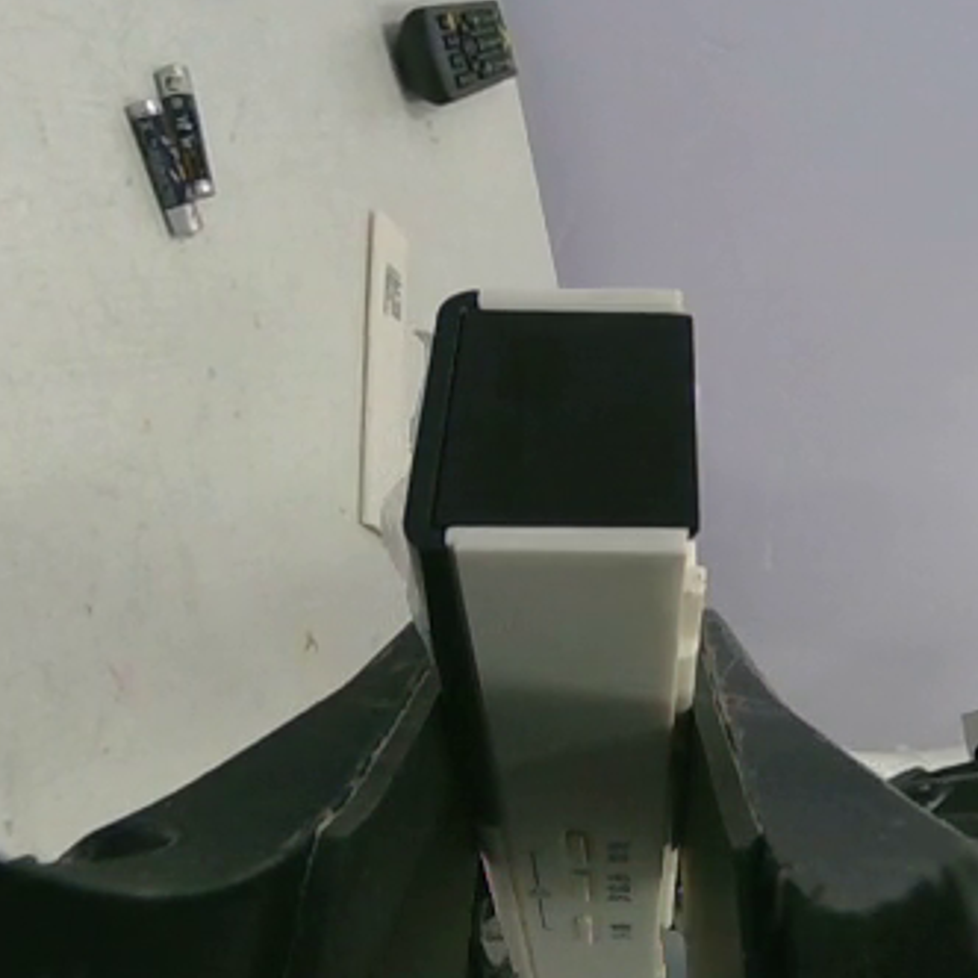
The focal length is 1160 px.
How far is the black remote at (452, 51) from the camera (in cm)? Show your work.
Physical span ~ 4.5 cm
Edge pixels: (437, 6), (467, 95)
Apparent span = sqrt((467 - 437)**2 + (95 - 6)**2) = 94 px
Depth = focal length * physical span / apparent span = 1160 * 4.5 / 94 = 55.5 cm
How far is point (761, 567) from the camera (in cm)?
83.4
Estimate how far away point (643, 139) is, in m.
0.80
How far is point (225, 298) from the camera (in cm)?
39.5
